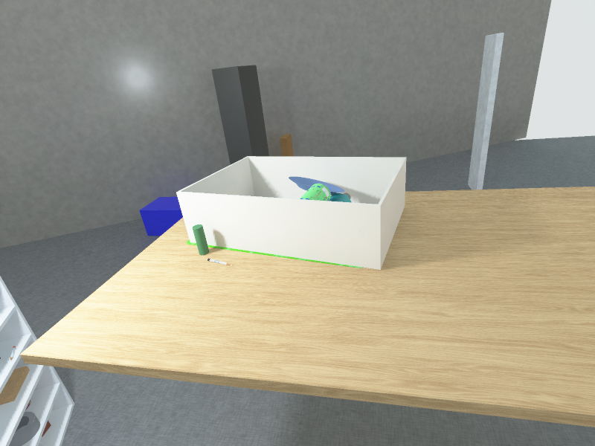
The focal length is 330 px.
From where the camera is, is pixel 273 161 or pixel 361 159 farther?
pixel 273 161

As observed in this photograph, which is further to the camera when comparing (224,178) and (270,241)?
(224,178)

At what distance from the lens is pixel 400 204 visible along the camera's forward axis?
1034 millimetres

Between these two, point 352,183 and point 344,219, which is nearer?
point 344,219

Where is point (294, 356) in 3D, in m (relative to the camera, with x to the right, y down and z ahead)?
(-0.005, 0.241, 0.600)

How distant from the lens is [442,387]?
0.515 meters

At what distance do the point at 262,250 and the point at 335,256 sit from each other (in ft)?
0.716

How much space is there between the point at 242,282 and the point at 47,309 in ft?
7.253

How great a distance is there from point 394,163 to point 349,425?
3.451 feet

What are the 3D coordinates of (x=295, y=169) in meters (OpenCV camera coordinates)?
(-0.007, -0.201, 1.238)

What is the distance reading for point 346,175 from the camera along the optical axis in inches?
45.89

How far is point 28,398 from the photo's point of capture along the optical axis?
1.266 meters

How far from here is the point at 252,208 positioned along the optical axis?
2.935 ft

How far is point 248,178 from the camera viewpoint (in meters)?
1.319

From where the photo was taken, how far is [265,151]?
2.865m

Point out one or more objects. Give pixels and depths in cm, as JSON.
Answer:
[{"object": "cylinder", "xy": [201, 239], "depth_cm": 95.4}, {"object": "plate", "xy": [312, 181], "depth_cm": 114.8}]

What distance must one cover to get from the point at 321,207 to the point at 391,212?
211 millimetres

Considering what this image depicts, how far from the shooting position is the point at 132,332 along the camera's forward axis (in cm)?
70.4
